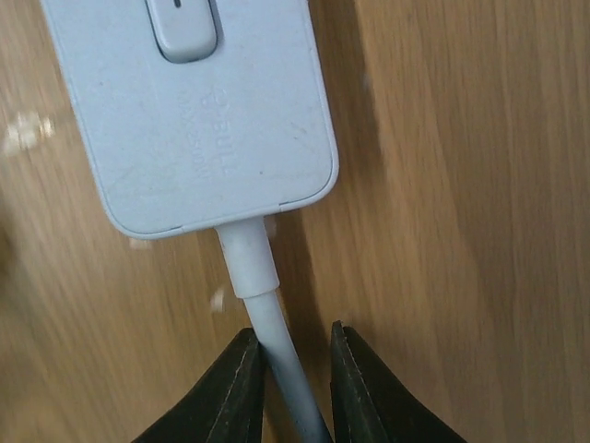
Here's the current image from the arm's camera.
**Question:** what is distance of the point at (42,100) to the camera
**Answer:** 8.5 centimetres

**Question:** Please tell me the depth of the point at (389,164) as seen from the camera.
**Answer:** 9.4 centimetres

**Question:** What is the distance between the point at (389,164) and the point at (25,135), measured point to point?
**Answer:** 9.0 centimetres

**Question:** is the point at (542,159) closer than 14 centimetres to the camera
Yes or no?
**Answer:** yes

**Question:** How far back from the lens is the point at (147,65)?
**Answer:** 6.1 centimetres

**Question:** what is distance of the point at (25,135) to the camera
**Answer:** 8.5 centimetres

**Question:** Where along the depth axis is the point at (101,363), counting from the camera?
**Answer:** 9.4 centimetres

